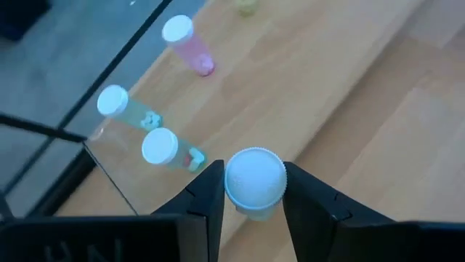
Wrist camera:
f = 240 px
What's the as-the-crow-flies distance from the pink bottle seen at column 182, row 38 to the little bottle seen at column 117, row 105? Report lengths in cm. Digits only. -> 7.7
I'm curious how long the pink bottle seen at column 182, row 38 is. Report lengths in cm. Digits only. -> 6.3
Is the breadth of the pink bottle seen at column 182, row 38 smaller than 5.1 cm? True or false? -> True.
